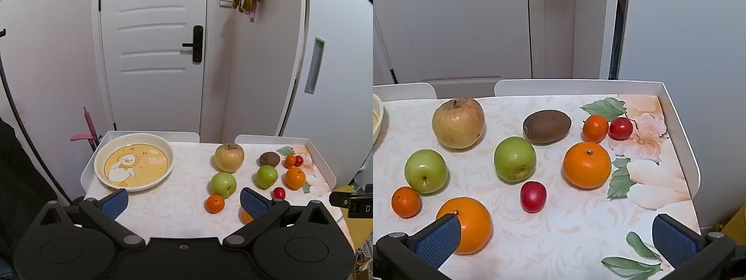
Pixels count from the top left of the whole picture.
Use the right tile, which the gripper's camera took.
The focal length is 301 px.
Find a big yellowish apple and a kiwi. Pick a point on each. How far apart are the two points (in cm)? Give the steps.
Big yellowish apple: pixel (459, 123), depth ≈ 37.2 cm
Kiwi: pixel (546, 127), depth ≈ 40.0 cm
Difference in the image plane ≈ 11.3 cm
Depth difference = 40.0 - 37.2 = 2.8 cm
Straight-line distance = √(difference in the image plane² + depth difference²) = √(11.3² + 2.8²) = 11.6 cm
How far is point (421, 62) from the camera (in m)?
1.406
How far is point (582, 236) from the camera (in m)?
0.321
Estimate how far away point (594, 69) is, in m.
0.621
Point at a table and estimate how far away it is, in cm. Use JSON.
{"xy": [550, 252], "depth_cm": 30.8}
